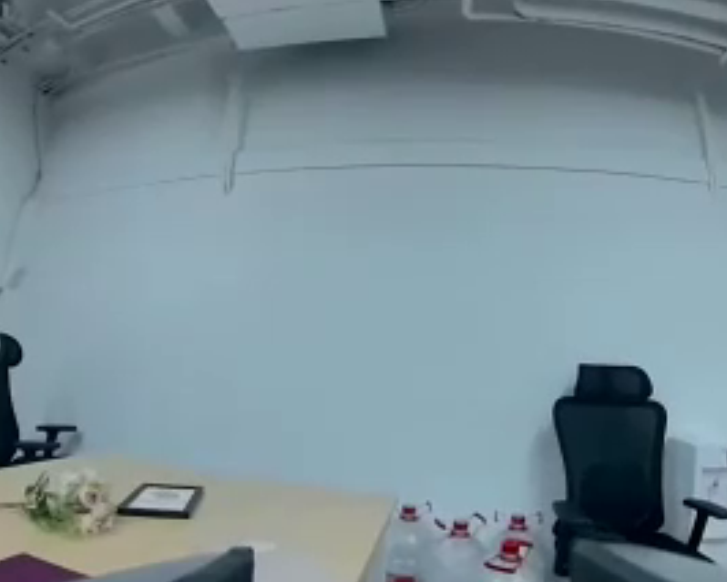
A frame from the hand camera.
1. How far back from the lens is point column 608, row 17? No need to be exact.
approximately 5 ft
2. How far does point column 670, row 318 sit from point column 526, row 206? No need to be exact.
approximately 3 ft
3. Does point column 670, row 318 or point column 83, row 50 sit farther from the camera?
point column 83, row 50
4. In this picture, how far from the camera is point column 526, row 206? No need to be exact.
approximately 6 ft
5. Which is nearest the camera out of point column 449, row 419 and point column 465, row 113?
point column 449, row 419
